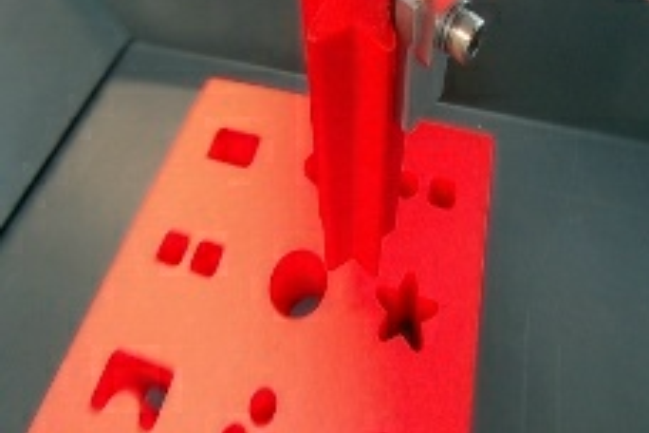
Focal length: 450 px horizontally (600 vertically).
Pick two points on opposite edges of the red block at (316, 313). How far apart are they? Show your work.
Physical size ≈ 23.0 cm
Edge pixels: (98, 295), (475, 327)
Apparent size = sqrt((475 - 98)^2 + (327 - 295)^2) = 378 px
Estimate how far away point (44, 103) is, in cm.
39.9
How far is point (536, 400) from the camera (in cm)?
28.0
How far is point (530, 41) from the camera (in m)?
0.35
